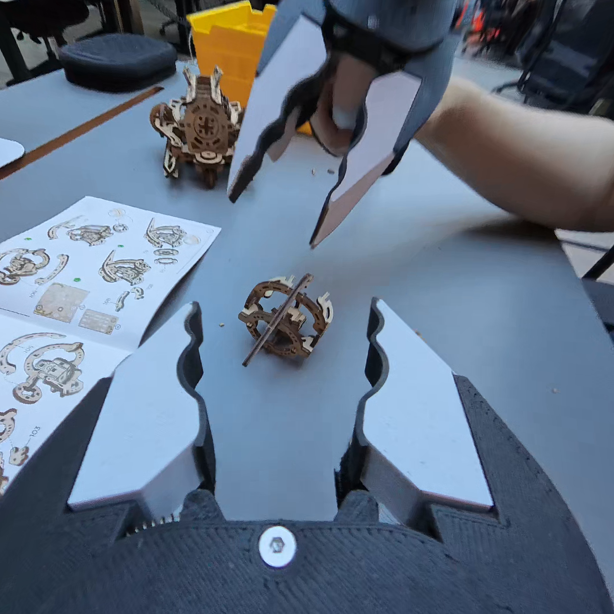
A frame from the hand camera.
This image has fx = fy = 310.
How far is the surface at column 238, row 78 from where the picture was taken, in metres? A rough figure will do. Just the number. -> 0.44
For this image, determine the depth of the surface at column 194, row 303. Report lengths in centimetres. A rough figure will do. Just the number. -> 13
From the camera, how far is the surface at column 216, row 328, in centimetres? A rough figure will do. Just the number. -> 22
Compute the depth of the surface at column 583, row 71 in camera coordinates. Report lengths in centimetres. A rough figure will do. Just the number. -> 229
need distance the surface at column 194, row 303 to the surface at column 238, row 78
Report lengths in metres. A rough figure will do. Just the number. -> 0.44
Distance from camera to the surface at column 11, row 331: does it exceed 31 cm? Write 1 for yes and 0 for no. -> 0
